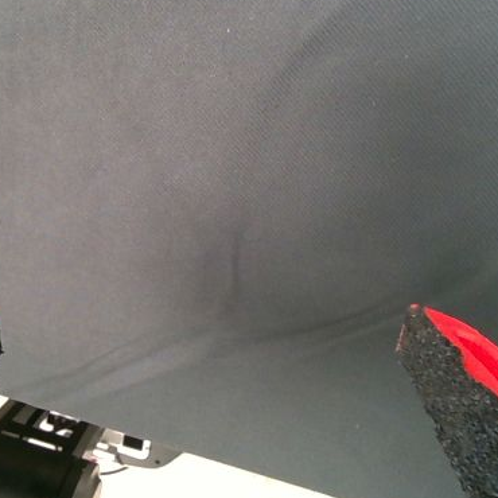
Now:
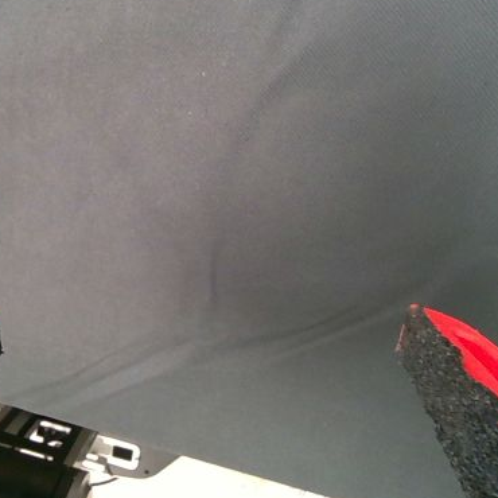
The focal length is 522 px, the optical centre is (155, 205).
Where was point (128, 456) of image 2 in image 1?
[139, 446]
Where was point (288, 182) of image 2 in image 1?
[323, 155]
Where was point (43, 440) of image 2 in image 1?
[53, 429]
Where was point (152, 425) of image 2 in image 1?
[166, 424]
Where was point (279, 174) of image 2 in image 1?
[312, 145]
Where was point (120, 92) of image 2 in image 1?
[133, 52]
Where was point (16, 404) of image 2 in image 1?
[20, 398]
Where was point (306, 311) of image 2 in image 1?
[339, 301]
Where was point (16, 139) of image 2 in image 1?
[17, 107]
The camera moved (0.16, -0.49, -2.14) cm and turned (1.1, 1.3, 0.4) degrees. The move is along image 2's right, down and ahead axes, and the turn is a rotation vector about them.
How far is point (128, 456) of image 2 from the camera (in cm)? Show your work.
Same point in image 1: (139, 446)
Lens distortion: small
With the camera's turn undone = (139, 446) rotated by (-1.1, -1.3, -0.4) degrees = (129, 459)
Shift in y = 459 - 456 = 3 px, too small to triangulate
Depth by eye ≈ 106.2 cm
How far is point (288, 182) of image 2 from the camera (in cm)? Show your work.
Same point in image 1: (323, 155)
Lens distortion: small
With the camera's turn undone = (323, 155) rotated by (-1.1, -1.3, -0.4) degrees = (309, 164)
Shift in x = 309 - 288 = 21 px
Pixels from centre = 309 - 155 = 154 px
Depth = (focal length × move right - pixels from centre × move ahead) / shift = (522 × 0.16 - 154 × (-2.14)) / 21 = (83.52 - (-329.56)) / 21 = 413.08 / 21 = 19.7 cm
